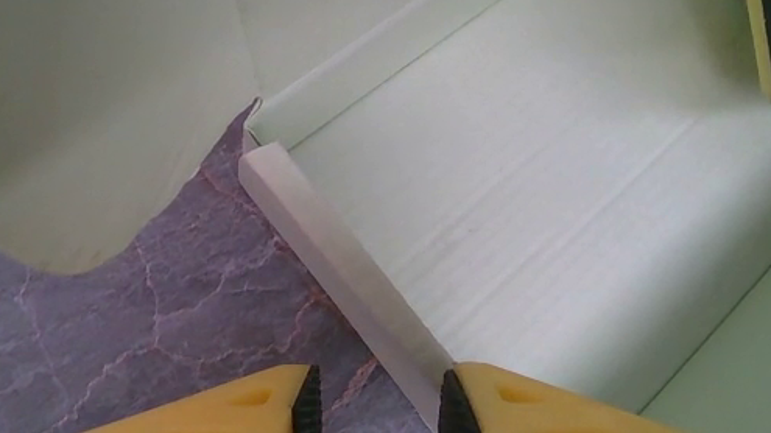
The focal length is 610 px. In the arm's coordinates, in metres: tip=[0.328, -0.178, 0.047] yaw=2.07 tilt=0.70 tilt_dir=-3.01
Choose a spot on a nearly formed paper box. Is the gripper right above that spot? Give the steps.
Nearly formed paper box: pixel (528, 165)
Where the gripper would land: (332, 363)
Offset right in the image ≈ 0.048 m
Offset up in the image ≈ 0.044 m
Image right, in the arm's axes = (cos(yaw), sin(yaw)) = (cos(2.07), sin(2.07)) = (-0.479, 0.878)
Image up, in the arm's axes = (-sin(yaw), cos(yaw)) = (-0.878, -0.479)
Move = offset right × image right + offset up × image up = 0.048 × (-0.479, 0.878) + 0.044 × (-0.878, -0.479) = (-0.062, 0.021) m
Goal = tip + move = (0.328, -0.178) + (-0.062, 0.021) = (0.266, -0.157) m
Distance to move = √((-0.062)² + 0.021²) = 0.065 m
Lined up (within 0.02 m)? 0.065 ≥ 0.02, so no
